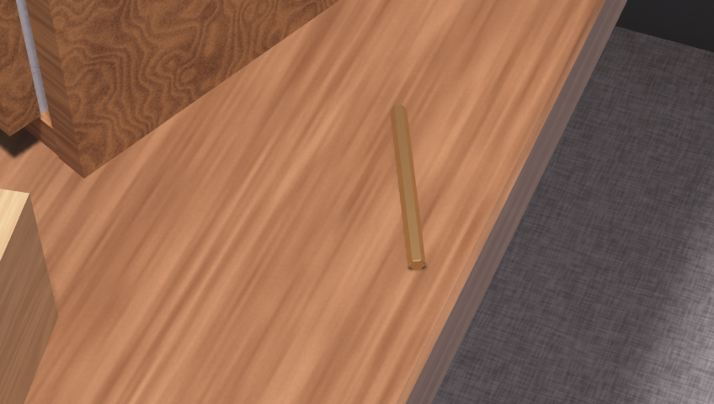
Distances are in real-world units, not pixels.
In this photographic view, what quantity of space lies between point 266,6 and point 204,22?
0.090ft

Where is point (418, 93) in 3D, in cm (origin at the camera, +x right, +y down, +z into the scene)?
(2.0, -3.4, 61.7)

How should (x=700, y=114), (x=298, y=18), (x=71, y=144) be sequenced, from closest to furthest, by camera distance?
(x=71, y=144) < (x=298, y=18) < (x=700, y=114)

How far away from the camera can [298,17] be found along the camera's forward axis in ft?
2.078

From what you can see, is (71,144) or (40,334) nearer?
(40,334)

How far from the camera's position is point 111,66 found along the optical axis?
57.7cm

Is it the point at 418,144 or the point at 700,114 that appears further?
the point at 700,114

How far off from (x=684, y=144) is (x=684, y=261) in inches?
4.69

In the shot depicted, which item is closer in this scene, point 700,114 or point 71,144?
point 71,144

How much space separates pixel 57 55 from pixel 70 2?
0.018 meters

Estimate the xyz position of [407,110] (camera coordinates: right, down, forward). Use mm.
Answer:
(16, -29, 612)

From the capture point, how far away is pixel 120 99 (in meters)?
0.589

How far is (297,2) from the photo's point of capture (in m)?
0.629

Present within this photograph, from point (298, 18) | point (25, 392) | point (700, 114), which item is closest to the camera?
point (25, 392)

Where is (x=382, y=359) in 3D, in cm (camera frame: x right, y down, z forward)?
(0.7, 4.4, 54.9)

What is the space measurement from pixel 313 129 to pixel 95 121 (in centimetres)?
6.9

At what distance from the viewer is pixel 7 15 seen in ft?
1.836

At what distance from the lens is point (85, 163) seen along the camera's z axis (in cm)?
59.3

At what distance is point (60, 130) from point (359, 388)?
0.410ft

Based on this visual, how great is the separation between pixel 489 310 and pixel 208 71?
2.769 feet

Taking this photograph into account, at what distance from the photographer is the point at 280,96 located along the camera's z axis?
0.617m

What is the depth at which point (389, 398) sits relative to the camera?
541 millimetres

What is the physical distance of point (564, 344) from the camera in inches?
55.70
